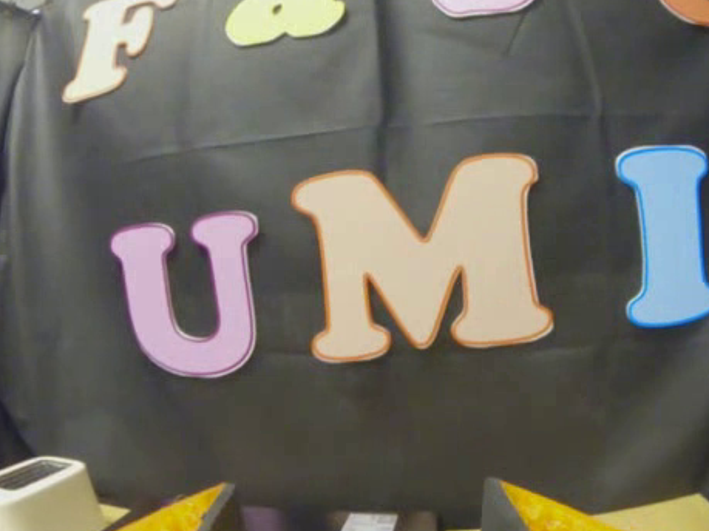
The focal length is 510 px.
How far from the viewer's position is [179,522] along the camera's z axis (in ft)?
0.366

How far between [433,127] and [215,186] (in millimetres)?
351

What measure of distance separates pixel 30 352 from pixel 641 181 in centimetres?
114.1

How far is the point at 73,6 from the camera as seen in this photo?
0.921 metres

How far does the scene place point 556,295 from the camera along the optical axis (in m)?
0.661

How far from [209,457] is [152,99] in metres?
0.730

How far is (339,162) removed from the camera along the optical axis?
0.727 metres

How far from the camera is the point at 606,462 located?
64.0cm

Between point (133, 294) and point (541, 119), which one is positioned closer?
point (541, 119)

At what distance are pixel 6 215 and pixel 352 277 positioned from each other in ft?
2.535

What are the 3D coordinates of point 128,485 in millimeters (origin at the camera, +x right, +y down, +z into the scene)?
(-435, 473, 808)

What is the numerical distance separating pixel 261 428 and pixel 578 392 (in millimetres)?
486

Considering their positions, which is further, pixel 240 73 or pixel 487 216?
pixel 240 73

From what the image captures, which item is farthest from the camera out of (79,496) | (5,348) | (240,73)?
(5,348)

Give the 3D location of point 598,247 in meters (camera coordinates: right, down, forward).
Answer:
(0.340, -0.032, 0.650)

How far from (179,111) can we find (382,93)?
1.160 ft

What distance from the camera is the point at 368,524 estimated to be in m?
0.425

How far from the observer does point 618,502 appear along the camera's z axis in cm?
63.1

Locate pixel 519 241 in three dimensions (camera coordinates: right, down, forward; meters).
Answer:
(0.226, -0.039, 0.668)

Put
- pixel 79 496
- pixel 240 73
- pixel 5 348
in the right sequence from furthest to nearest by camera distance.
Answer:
pixel 5 348 → pixel 240 73 → pixel 79 496

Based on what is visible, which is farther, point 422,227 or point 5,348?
point 5,348

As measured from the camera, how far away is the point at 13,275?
87.1 cm

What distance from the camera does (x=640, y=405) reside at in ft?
2.075
